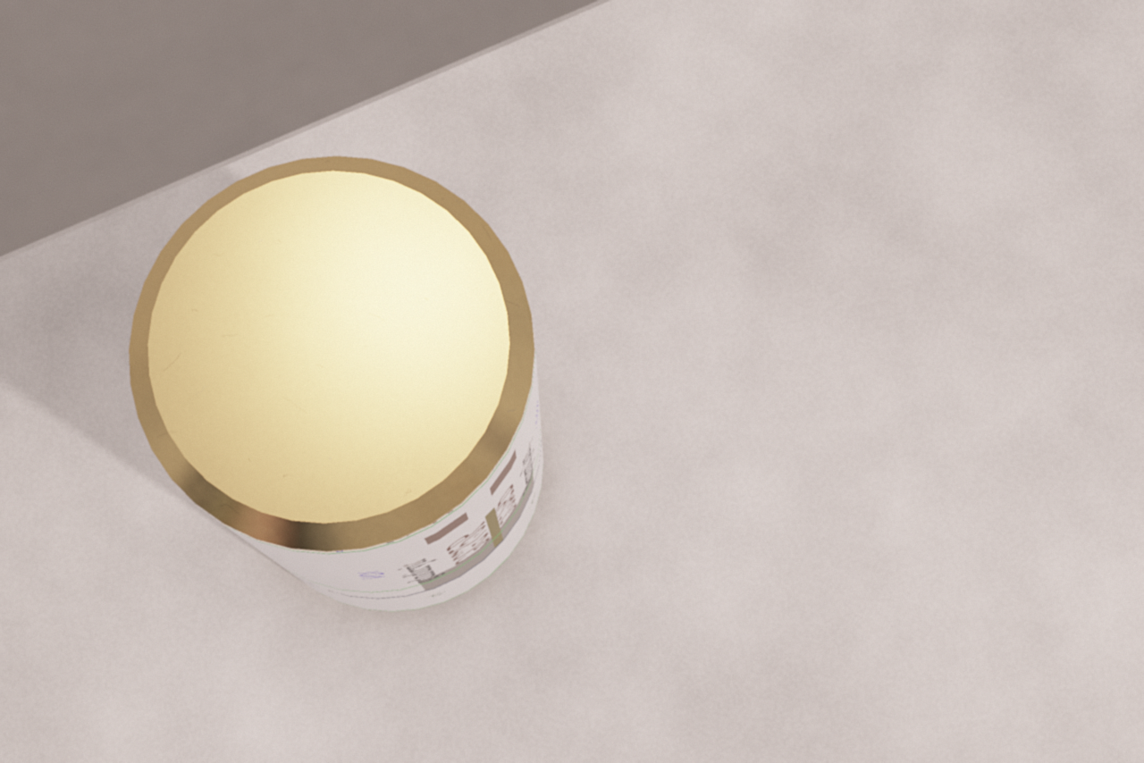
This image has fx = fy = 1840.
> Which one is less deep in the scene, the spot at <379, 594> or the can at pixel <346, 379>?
can at pixel <346, 379>
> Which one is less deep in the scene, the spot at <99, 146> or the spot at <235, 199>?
spot at <235, 199>
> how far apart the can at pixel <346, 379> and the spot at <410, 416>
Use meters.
0.012
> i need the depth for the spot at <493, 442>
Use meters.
0.295
